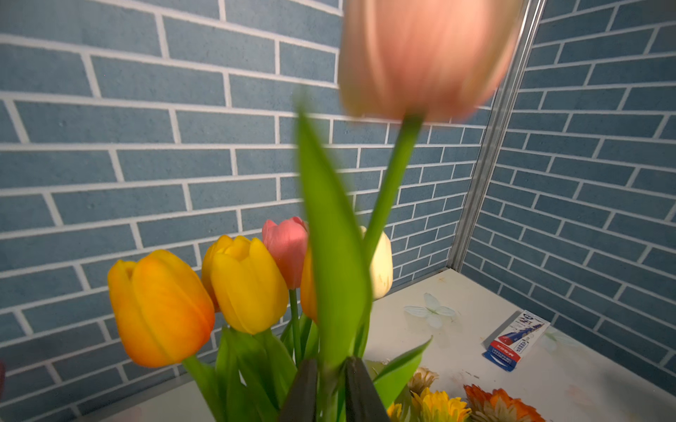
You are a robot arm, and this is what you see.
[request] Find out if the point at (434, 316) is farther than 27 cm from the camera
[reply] Yep
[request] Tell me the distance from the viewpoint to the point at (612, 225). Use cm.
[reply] 47.3 cm
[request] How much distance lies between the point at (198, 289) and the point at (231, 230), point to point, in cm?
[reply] 26.6 cm
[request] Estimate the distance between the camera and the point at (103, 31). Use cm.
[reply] 22.4 cm
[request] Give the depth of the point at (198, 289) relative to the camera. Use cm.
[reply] 10.5 cm
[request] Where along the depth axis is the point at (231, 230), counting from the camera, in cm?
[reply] 35.5 cm
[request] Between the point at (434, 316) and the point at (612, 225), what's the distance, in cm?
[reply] 38.7 cm
